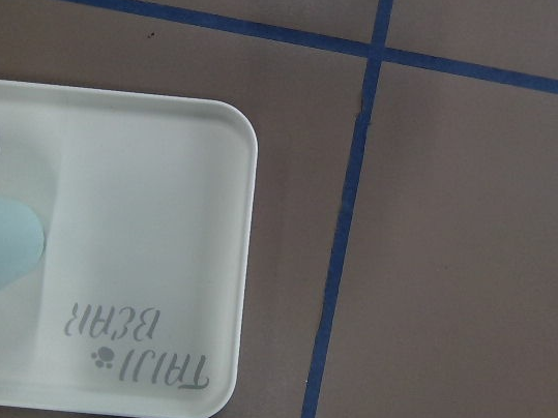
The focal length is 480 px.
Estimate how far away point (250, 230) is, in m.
0.34
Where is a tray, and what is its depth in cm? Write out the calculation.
Location: (142, 205)
Endpoints: (75, 411), (103, 91)
Size in the image = √((103 − 75)² + (411 − 91)²) = 321 px
Real size ≈ 22.7 cm
Distance = focal length × real size / size in the image = 480 × 22.7 / 321 = 33.9 cm
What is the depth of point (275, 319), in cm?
34.5
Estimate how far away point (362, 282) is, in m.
0.35
